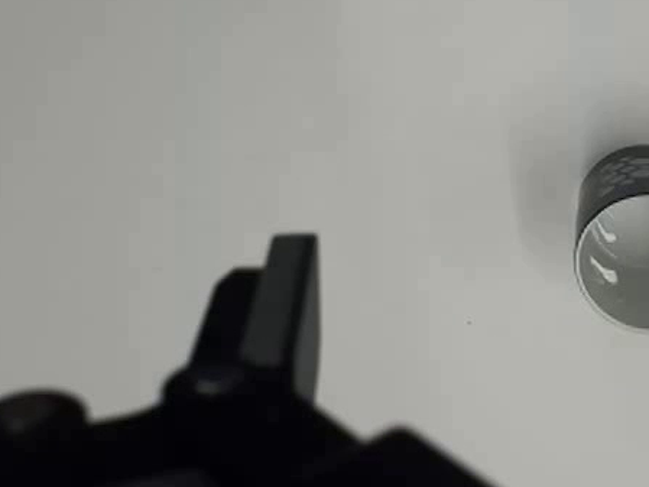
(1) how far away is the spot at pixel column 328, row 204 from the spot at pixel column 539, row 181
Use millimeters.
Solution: 148 millimeters
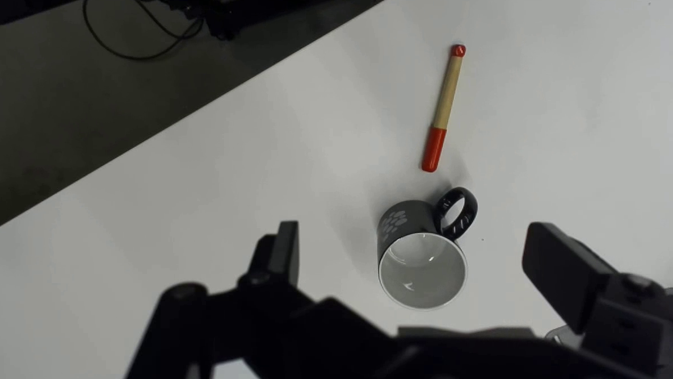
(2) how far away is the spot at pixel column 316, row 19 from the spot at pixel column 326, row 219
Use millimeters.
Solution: 915 millimeters
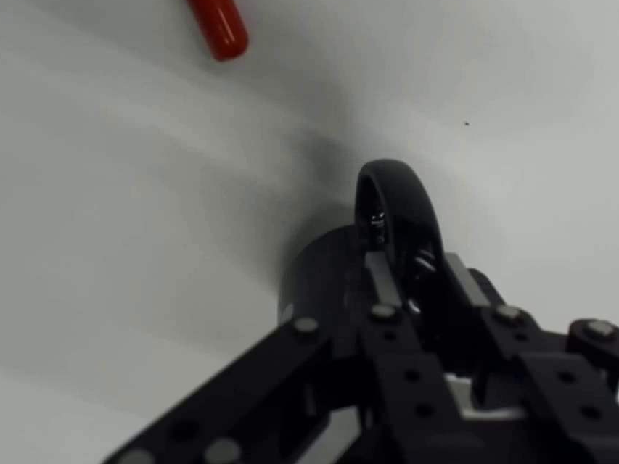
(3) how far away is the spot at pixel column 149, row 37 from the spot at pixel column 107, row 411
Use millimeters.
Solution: 241 millimeters
